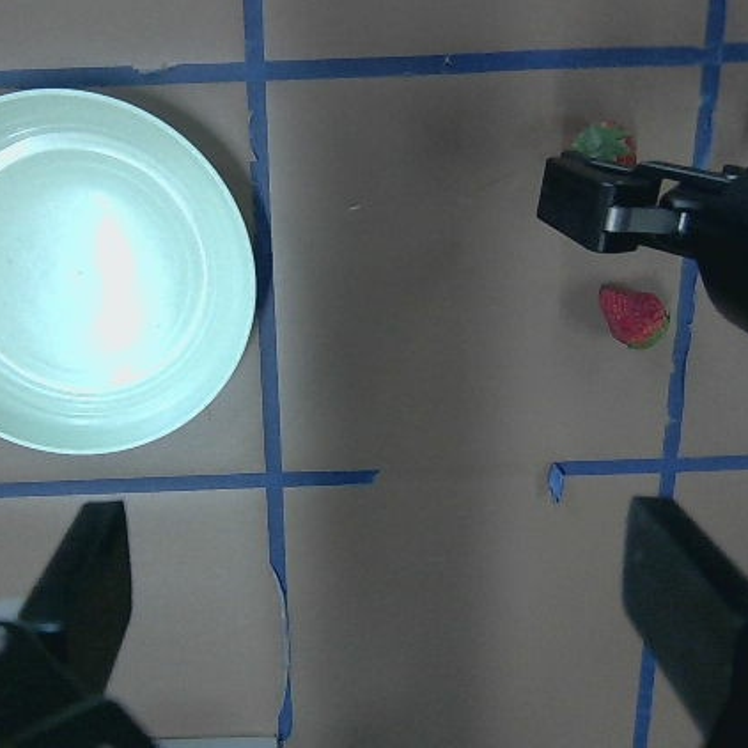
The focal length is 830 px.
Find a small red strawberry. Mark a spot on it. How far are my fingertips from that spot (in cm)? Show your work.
Where the fingertips would meet: pixel (375, 520), depth ≈ 15.9 cm
Small red strawberry: pixel (638, 318), depth ≈ 45.1 cm
Forward = object depth - fingertip depth = 45.1 - 15.9 = 29.2 cm
Right of the fingertips ≈ 16.4 cm
Down from the fingertips ≈ -3.9 cm
Straight-line distance = √(forward² + right² + down²) = √(29.2² + 16.4² + (-3.9)²) = 33.7 cm
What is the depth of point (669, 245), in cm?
30.8
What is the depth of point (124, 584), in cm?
14.2
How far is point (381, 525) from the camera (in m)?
0.51
